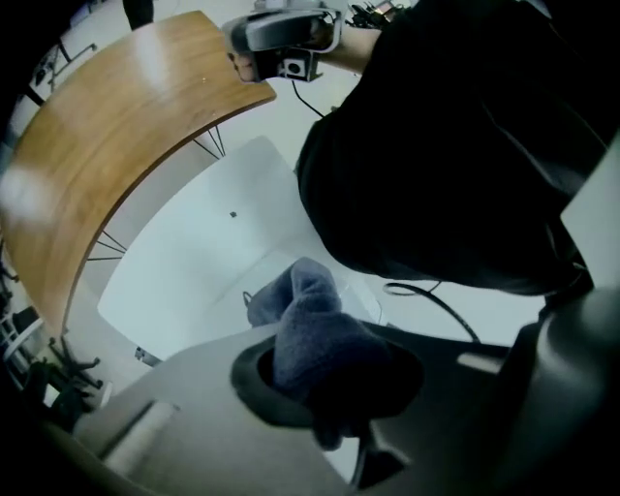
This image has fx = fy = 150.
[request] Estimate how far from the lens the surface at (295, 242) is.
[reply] Depth: 37.9 cm.
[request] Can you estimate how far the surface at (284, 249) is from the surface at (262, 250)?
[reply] About 5.6 cm.
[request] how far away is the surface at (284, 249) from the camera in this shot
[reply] That's 36.4 cm.
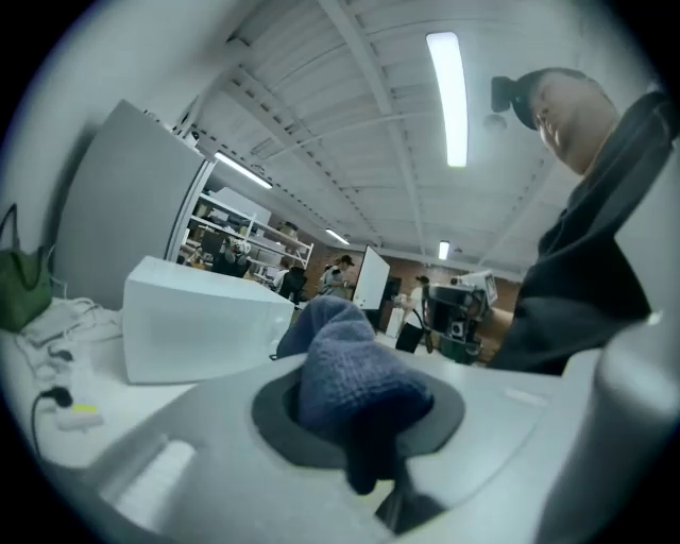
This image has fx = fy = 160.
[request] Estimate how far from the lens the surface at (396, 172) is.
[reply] Depth: 195.8 cm.
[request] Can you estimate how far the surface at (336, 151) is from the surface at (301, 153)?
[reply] About 50.0 cm.
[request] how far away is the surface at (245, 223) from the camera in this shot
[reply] That's 294.9 cm.
